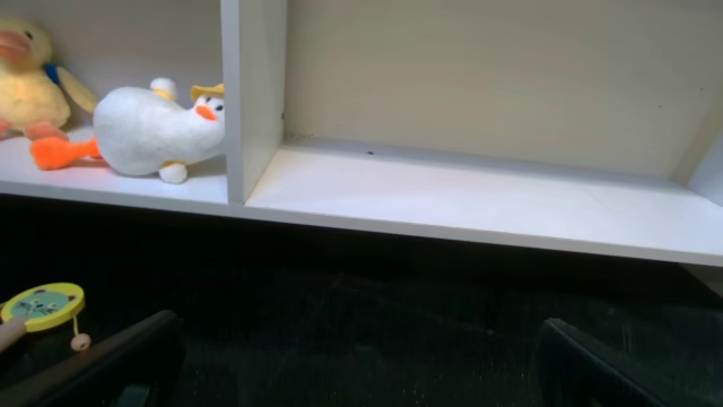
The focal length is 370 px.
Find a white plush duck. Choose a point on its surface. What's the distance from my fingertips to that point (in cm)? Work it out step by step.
Where the fingertips would meet: at (360, 320), depth ≈ 9.9 cm
White plush duck: at (156, 137), depth ≈ 30.3 cm
Ahead = object depth - fingertip depth = 30.3 - 9.9 = 20.4 cm
Right of the fingertips ≈ -16.8 cm
Down from the fingertips ≈ -8.8 cm
Distance = √(ahead² + right² + down²) = √(20.4² + (-16.8)² + (-8.8)²) = 27.9 cm
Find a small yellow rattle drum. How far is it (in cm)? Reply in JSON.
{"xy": [46, 305], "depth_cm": 28.3}
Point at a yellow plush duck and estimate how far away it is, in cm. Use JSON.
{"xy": [34, 103], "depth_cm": 34.8}
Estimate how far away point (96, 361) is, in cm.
6.9
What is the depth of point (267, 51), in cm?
32.7
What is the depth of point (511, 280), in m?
0.39
